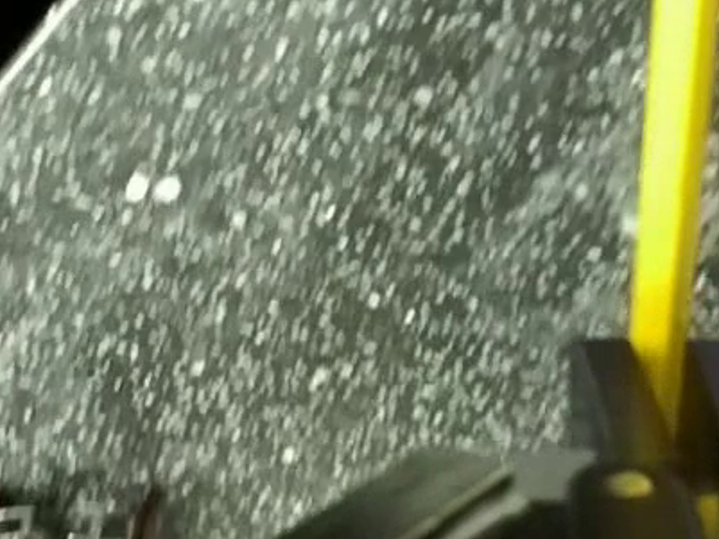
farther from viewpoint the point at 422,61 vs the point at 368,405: the point at 368,405
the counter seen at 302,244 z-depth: 32 cm
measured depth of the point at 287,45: 30 cm
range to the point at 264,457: 35 cm
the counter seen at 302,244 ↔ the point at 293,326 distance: 2 cm
